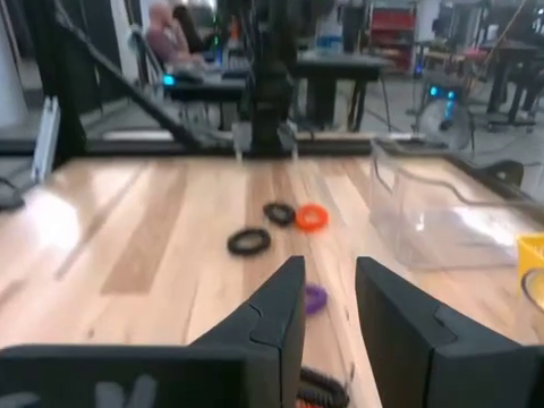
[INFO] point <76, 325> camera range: 314 millimetres
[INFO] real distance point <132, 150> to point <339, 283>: 510 millimetres
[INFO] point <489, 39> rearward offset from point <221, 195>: 3129 millimetres
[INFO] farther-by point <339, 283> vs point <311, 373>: 105 millimetres
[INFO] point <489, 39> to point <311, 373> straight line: 4484 millimetres
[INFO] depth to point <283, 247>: 423 millimetres
